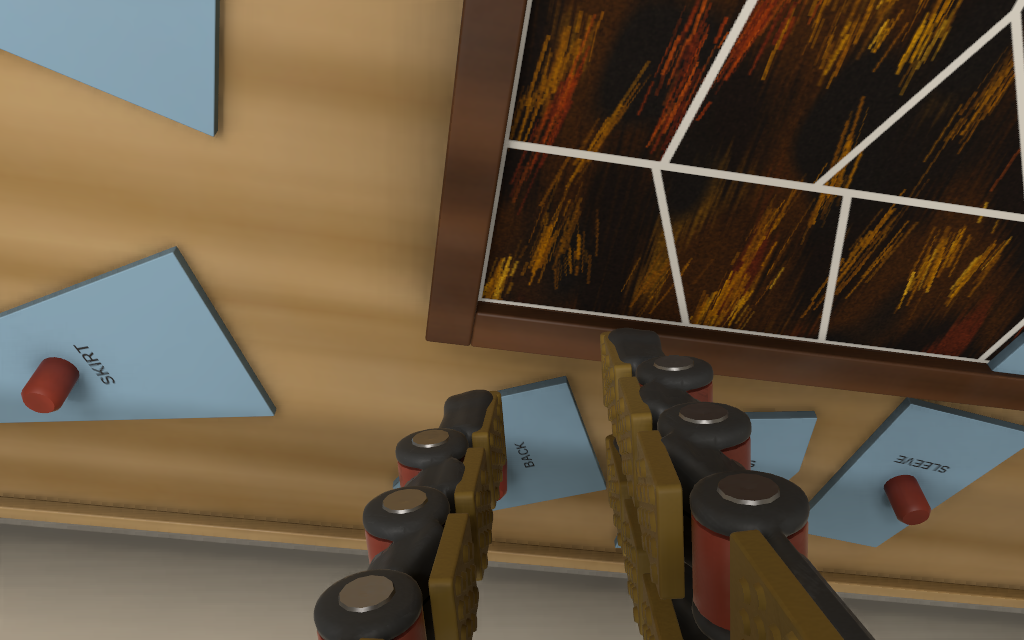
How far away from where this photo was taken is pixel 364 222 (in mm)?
236

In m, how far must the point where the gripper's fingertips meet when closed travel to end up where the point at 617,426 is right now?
0.02

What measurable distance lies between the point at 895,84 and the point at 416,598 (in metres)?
0.17

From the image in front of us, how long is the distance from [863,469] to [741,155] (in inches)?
6.47

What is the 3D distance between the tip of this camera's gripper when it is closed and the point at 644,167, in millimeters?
88

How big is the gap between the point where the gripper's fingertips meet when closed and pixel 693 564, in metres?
0.07

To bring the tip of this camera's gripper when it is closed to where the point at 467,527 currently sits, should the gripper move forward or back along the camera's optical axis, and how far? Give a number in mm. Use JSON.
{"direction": "back", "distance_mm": 41}

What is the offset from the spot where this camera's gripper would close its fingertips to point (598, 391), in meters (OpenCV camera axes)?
(0.023, -0.003, 0.118)

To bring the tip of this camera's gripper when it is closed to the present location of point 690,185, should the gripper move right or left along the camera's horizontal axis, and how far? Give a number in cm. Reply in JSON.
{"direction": "right", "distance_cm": 4.1}

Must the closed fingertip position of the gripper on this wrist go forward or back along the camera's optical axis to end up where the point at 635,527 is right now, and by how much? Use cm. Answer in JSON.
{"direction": "back", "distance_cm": 2.3}

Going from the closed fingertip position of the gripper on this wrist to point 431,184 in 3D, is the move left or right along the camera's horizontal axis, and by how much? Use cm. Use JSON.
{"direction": "left", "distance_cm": 3.3}

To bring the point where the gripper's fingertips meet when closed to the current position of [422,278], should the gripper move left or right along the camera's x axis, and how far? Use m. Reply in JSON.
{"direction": "left", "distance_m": 0.039}

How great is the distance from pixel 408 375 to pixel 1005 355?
0.665 feet

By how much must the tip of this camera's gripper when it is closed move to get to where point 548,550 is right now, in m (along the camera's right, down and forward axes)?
(0.007, 0.075, 0.180)

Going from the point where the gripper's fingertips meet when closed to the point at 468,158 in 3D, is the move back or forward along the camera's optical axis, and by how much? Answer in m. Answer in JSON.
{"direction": "forward", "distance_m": 0.036}

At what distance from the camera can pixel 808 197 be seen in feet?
0.71

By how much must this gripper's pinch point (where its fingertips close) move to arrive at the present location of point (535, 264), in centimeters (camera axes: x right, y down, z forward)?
(-0.2, -4.7, 6.5)

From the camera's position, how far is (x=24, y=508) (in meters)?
0.32

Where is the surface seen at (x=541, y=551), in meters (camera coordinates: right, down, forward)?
(0.013, 0.105, 0.345)

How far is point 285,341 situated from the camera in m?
0.27
